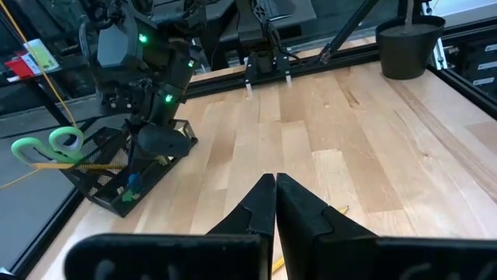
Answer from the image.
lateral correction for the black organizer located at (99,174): left
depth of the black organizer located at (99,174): 43 centimetres
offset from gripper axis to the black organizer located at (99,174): 27 centimetres to the left, 14 centimetres down
